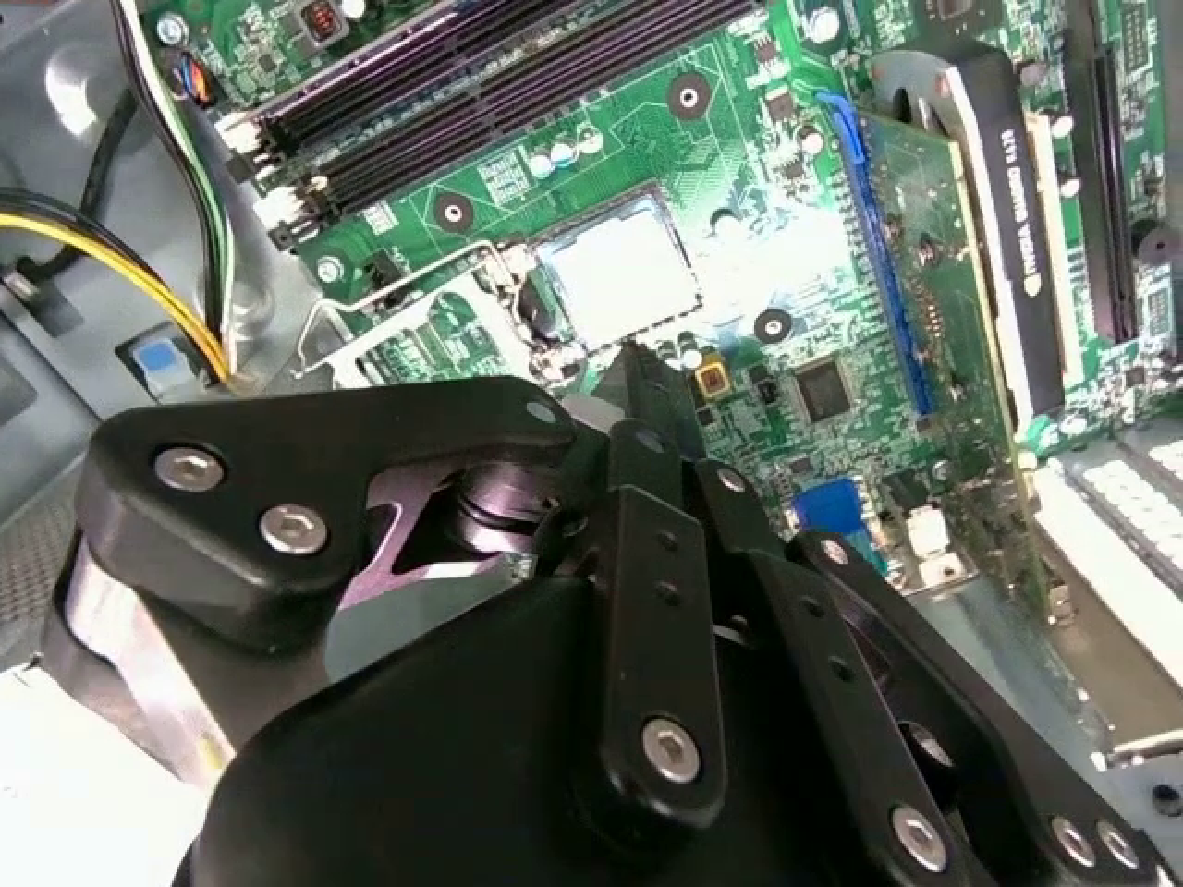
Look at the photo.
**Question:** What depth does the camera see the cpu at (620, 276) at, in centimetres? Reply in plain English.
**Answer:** Along the camera's viewing axis, the cpu at (620, 276) is 22.2 centimetres out.

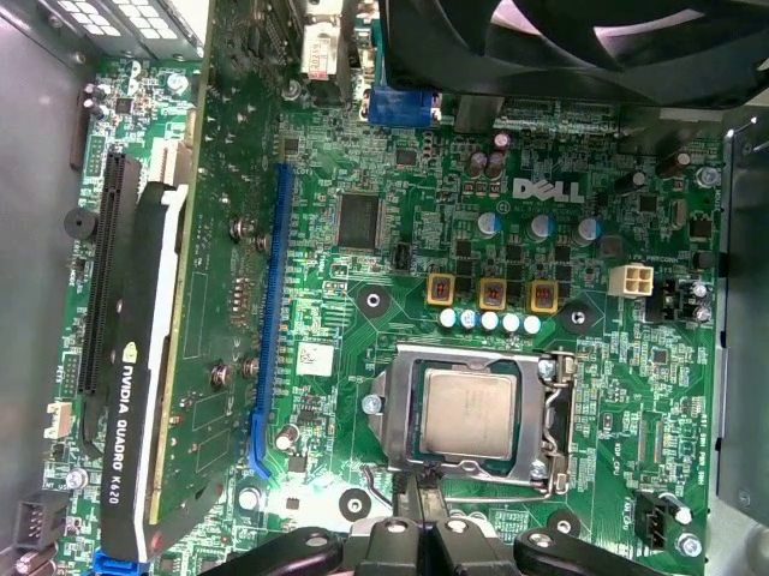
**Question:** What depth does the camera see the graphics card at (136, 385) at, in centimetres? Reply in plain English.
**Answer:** Along the camera's viewing axis, the graphics card at (136, 385) is 10.7 centimetres out.

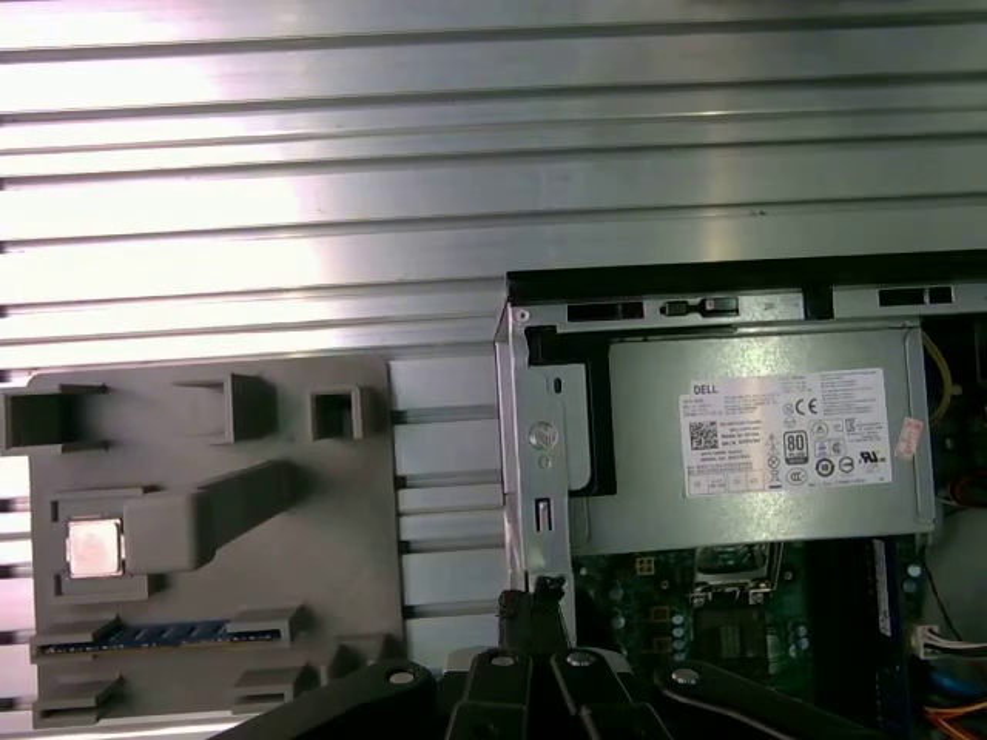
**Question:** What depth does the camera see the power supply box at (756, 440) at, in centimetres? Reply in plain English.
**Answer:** Along the camera's viewing axis, the power supply box at (756, 440) is 22.2 centimetres out.

